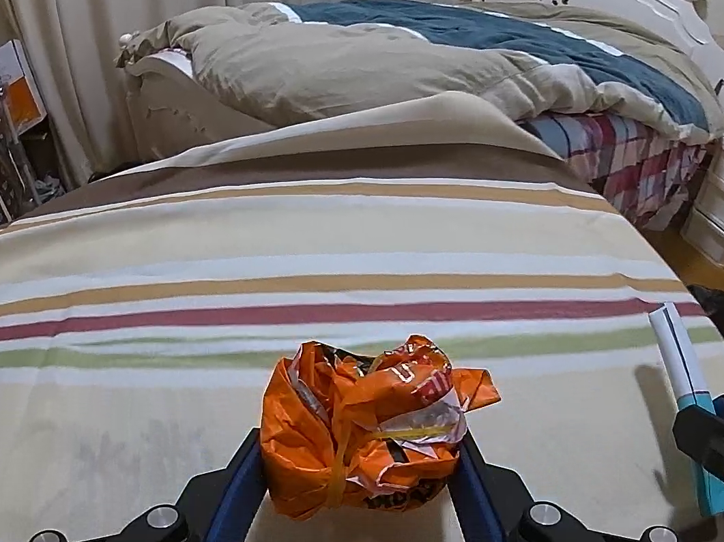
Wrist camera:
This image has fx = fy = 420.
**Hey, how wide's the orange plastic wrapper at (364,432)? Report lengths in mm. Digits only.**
50

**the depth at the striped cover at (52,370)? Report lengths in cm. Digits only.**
16.0

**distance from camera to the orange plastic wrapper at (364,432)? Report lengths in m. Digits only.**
0.094

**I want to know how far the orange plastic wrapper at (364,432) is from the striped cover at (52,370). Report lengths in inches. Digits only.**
6.2

